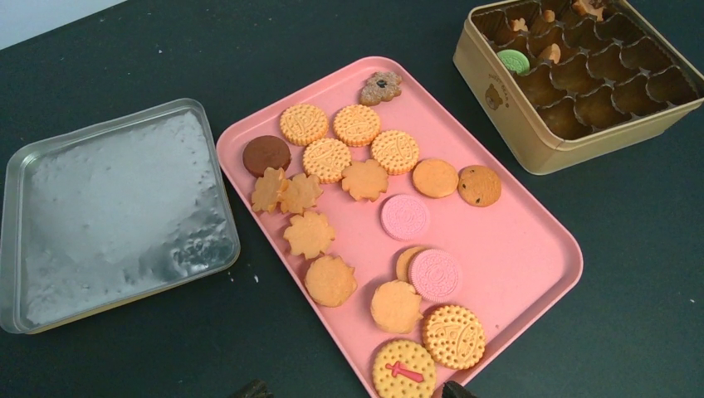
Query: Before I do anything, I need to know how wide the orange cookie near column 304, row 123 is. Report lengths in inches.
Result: I'd say 1.8 in.
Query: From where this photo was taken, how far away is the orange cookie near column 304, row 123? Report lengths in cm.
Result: Approximately 35.9 cm.
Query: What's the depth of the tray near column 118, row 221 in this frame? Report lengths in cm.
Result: The tray near column 118, row 221 sits about 32.0 cm away.
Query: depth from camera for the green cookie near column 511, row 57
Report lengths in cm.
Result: It's about 36.4 cm away.
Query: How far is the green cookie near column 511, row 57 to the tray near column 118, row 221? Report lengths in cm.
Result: Close to 40.8 cm.
